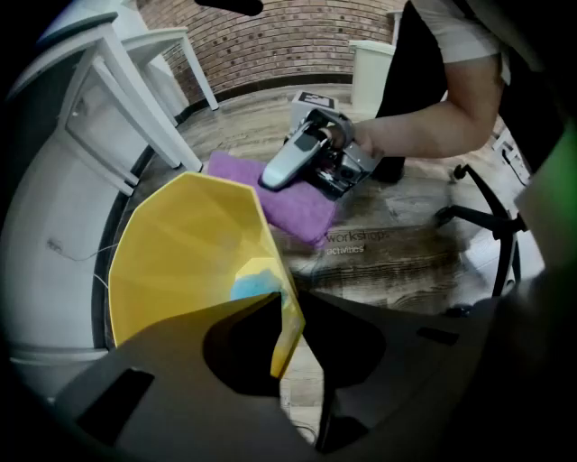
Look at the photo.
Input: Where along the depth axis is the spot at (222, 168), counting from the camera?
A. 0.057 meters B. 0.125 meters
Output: B. 0.125 meters
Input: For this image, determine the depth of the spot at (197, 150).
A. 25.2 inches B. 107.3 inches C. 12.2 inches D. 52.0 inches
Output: A. 25.2 inches
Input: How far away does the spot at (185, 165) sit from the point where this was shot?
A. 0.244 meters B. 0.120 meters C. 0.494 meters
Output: C. 0.494 meters
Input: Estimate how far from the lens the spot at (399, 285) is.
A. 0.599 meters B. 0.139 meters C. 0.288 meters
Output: C. 0.288 meters
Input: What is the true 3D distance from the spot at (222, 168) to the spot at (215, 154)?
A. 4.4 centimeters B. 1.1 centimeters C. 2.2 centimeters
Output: C. 2.2 centimeters
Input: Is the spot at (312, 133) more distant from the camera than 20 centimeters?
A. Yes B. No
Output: B. No
